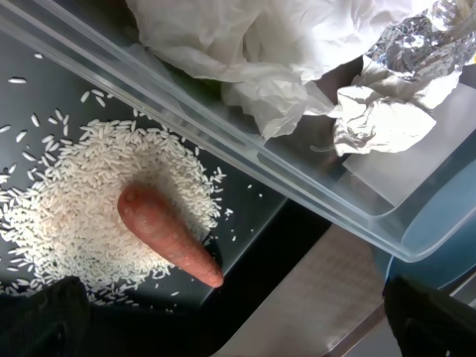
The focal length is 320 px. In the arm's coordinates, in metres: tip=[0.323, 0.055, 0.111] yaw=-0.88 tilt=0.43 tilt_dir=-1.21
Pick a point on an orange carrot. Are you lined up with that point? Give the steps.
Orange carrot: at (167, 235)
Going straight down, the gripper lands at: (150, 131)
Offset right in the image: about -0.003 m
Offset up in the image: about -0.054 m
Image right, in the arm's axes = (cos(yaw), sin(yaw)) = (cos(-0.88), sin(-0.88)) = (0.637, -0.771)
Image up, in the arm's axes = (-sin(yaw), cos(yaw)) = (0.771, 0.637)
Move = offset right * image right + offset up * image up = -0.003 * (0.637, -0.771) + (-0.054) * (0.771, 0.637) = (-0.044, -0.032) m
Target = tip + move = (0.323, 0.055) + (-0.044, -0.032) = (0.279, 0.023) m
Distance to move = sqrt((-0.044)^2 + (-0.032)^2) = 0.054 m
Lined up (within 0.02 m)? 0.054 >= 0.02, so no
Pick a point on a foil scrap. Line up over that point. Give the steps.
Foil scrap: at (424, 35)
Going straight down, the gripper lands at: (150, 131)
Offset right in the image: about 0.121 m
Offset up in the image: about 0.056 m
Image right, in the arm's axes = (cos(yaw), sin(yaw)) = (cos(-0.88), sin(-0.88)) = (0.637, -0.771)
Image up, in the arm's axes = (-sin(yaw), cos(yaw)) = (0.771, 0.637)
Move = offset right * image right + offset up * image up = 0.121 * (0.637, -0.771) + 0.056 * (0.771, 0.637) = (0.120, -0.058) m
Target = tip + move = (0.323, 0.055) + (0.120, -0.058) = (0.443, -0.003) m
Distance to move = sqrt(0.120^2 + (-0.058)^2) = 0.133 m
Lined up already (within 0.02 m)? 0.133 >= 0.02, so no
